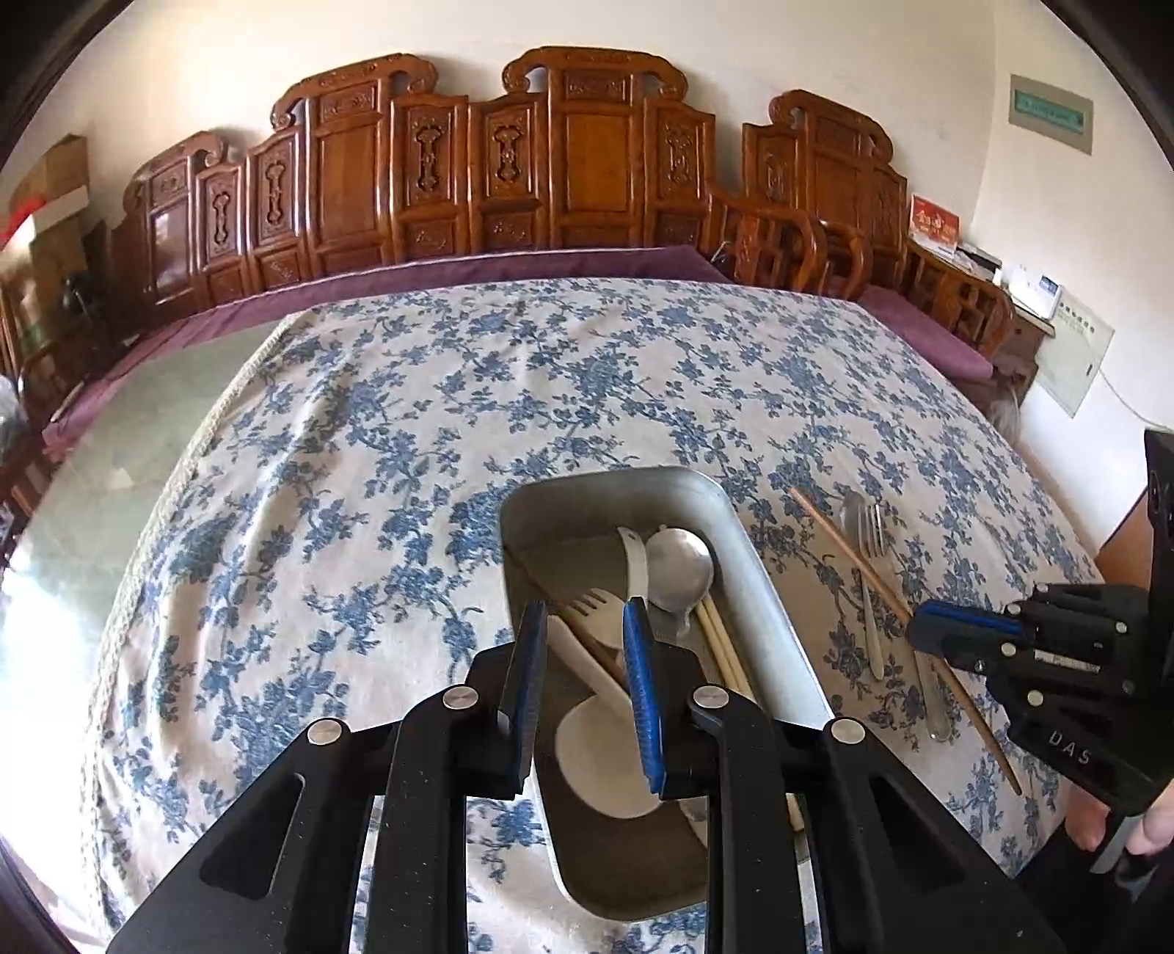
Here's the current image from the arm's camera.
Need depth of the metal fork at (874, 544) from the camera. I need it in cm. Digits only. 28.4
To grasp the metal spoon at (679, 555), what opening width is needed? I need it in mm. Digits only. 36
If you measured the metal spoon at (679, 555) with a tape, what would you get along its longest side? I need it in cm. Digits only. 5.9
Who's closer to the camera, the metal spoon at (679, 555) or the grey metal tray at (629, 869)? grey metal tray
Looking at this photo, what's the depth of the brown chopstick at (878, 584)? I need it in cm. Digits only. 25.6
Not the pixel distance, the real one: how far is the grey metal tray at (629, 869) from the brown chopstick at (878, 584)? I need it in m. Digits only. 0.234
